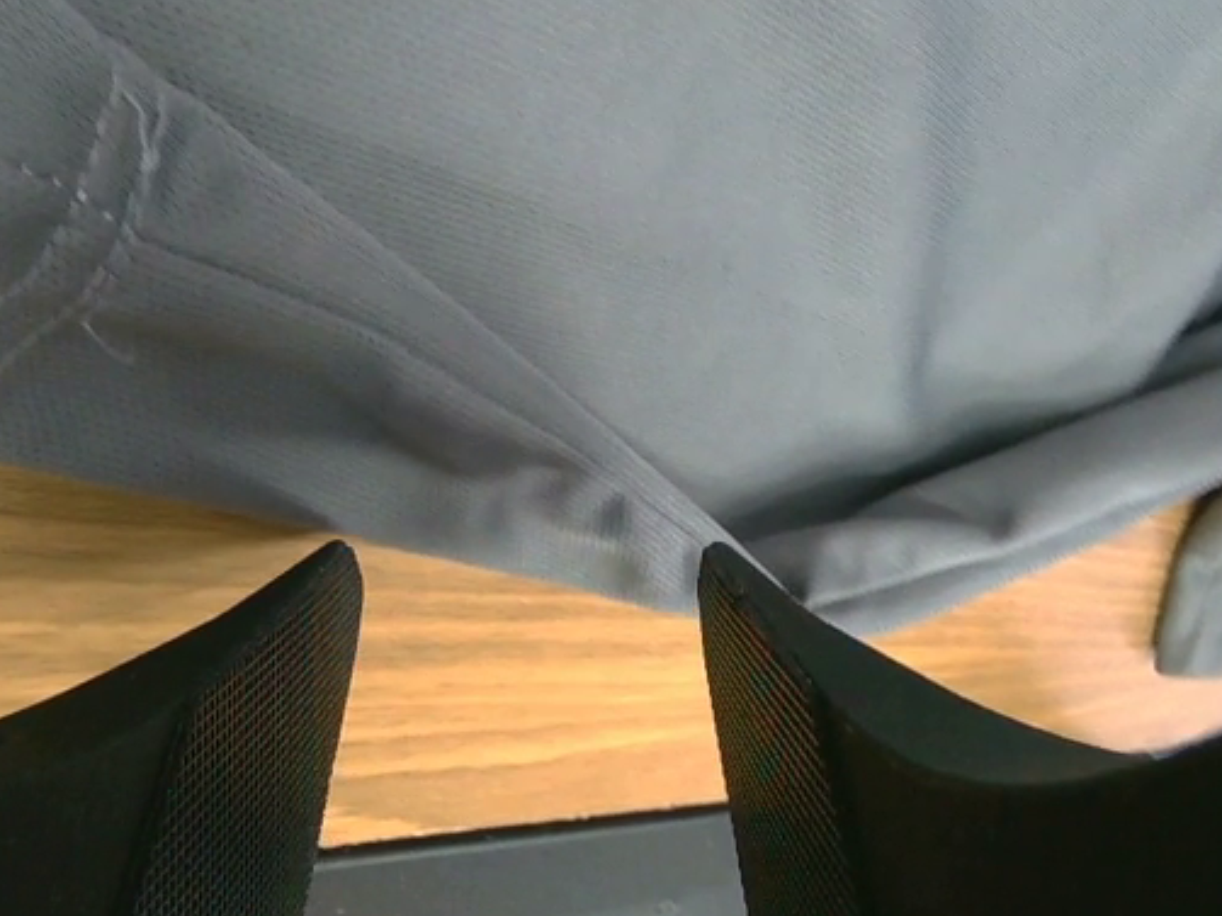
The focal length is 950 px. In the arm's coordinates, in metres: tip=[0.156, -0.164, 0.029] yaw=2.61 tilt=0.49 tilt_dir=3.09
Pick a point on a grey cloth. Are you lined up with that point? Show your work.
Grey cloth: pixel (851, 217)
Spot straight below the gripper: (487, 512)
Error right in the picture ≈ 0.070 m
Error up in the picture ≈ 0.038 m
Picture right, in the arm's axes = (cos(yaw), sin(yaw)) = (cos(2.61), sin(2.61)) = (-0.862, 0.507)
Picture up, in the arm's axes = (-sin(yaw), cos(yaw)) = (-0.507, -0.862)
Move = error right * picture right + error up * picture up = 0.070 * (-0.862, 0.507) + 0.038 * (-0.507, -0.862) = (-0.080, 0.003) m
New position = tip + move = (0.156, -0.164) + (-0.080, 0.003) = (0.076, -0.161) m
Length of the move = sqrt((-0.080)^2 + 0.003^2) = 0.080 m
Lined up (within 0.02 m)? 0.080 >= 0.02, so no
